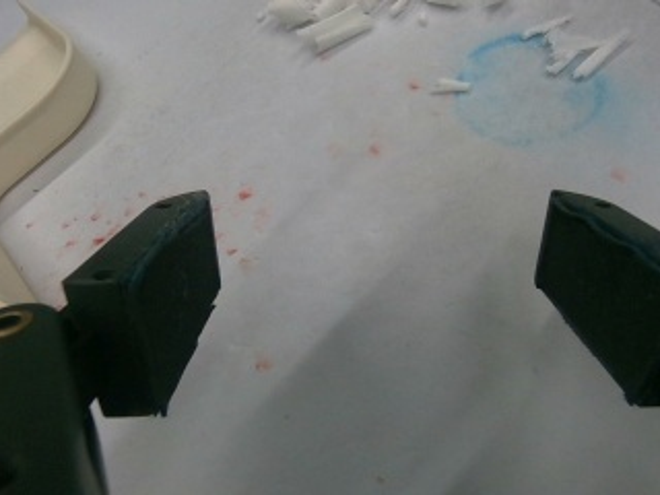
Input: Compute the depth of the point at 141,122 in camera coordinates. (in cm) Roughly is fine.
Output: It's about 19 cm away.
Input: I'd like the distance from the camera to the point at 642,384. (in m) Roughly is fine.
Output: About 0.07 m.
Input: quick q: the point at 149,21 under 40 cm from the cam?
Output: yes
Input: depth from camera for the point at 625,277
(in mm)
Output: 73 mm, roughly.
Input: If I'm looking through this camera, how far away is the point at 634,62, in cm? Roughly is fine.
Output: Estimated at 13 cm.
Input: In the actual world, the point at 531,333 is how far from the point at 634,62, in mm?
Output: Best guess: 95 mm.
